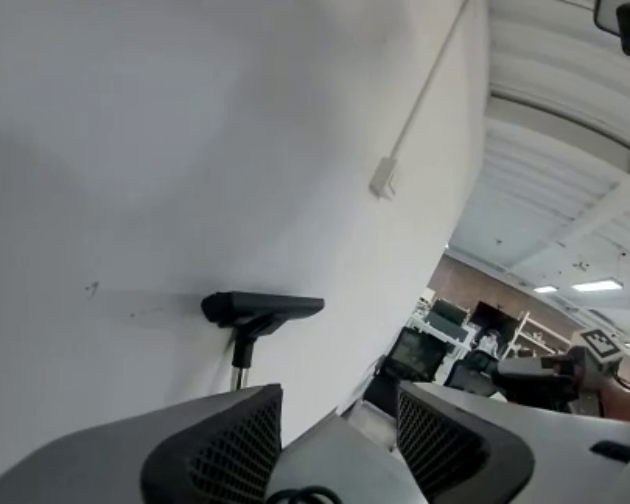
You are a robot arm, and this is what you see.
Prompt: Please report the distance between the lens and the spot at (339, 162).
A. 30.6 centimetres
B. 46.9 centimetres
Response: B.

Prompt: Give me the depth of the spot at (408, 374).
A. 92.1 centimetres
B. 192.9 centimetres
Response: B.

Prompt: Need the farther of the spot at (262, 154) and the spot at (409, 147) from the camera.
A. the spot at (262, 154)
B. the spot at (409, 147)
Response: B.

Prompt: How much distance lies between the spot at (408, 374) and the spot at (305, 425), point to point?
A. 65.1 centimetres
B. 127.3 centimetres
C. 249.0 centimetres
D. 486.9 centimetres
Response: B.

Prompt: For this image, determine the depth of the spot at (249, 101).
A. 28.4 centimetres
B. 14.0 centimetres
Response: A.

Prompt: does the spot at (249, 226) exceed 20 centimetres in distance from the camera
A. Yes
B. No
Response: A.

